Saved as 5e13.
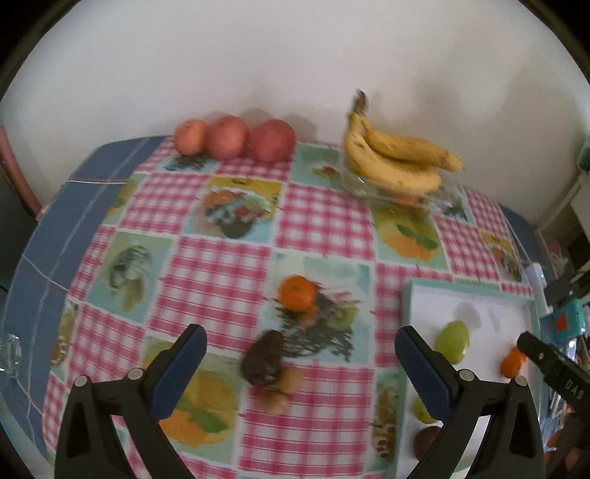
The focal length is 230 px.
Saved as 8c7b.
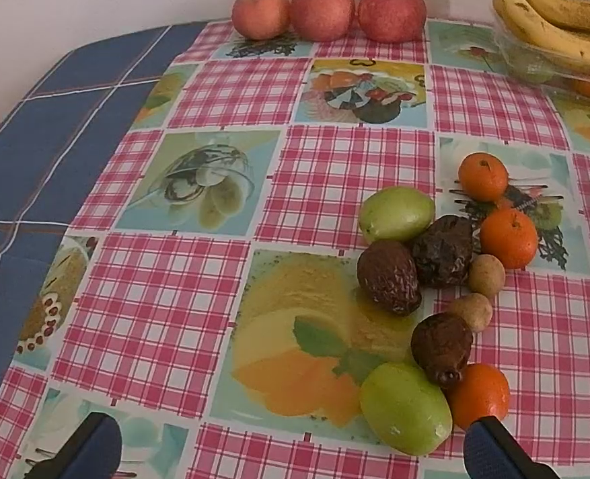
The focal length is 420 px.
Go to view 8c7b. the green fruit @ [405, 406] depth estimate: 7 inches.
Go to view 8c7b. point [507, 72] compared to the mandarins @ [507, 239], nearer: The mandarins @ [507, 239].
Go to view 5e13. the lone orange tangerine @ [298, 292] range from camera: 8 inches.
